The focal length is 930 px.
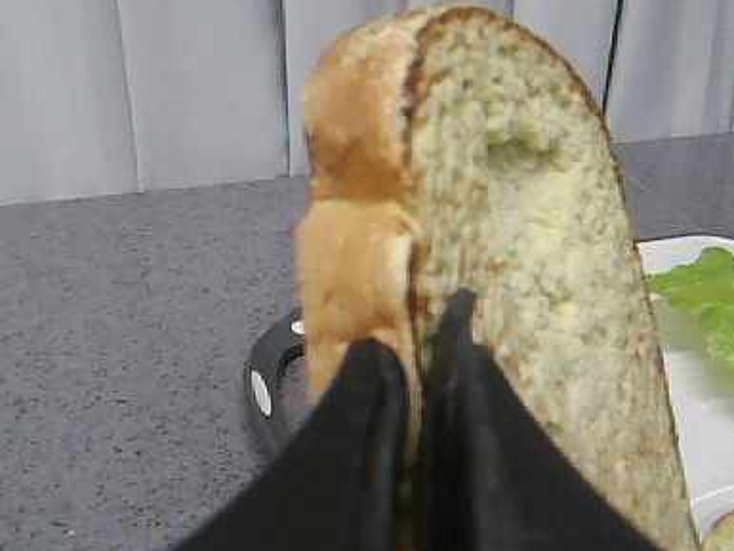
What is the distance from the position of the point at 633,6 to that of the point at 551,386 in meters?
0.678

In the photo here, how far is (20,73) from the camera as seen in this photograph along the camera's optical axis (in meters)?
0.669

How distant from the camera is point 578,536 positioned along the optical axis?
76 millimetres

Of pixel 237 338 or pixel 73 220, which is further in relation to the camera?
pixel 73 220

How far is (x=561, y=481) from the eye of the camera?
87 mm

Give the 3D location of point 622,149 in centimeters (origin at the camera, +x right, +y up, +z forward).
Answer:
(22.7, 11.1, 81.2)

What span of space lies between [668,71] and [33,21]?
20.70 inches

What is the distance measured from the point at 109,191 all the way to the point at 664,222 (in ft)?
1.378

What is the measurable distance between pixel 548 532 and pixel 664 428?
120 millimetres

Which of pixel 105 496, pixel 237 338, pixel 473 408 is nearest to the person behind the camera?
pixel 473 408

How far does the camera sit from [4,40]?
65.5cm

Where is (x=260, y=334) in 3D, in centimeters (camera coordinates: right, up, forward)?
(-6.2, -3.4, 55.5)

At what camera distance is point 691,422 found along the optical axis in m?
0.473

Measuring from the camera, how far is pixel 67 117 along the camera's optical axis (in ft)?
2.264

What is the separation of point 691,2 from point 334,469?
79.8 cm

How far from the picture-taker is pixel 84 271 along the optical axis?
62.3 cm

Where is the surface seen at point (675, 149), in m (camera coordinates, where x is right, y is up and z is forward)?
(0.275, 0.111, 0.812)

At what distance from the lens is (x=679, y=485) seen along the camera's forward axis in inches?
7.52

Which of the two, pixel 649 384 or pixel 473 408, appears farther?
pixel 649 384

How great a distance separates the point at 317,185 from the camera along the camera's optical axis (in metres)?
0.142

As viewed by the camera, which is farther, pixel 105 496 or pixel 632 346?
pixel 105 496

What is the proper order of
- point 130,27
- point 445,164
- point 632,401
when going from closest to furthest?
point 445,164 → point 632,401 → point 130,27

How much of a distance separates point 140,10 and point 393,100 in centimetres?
57.3
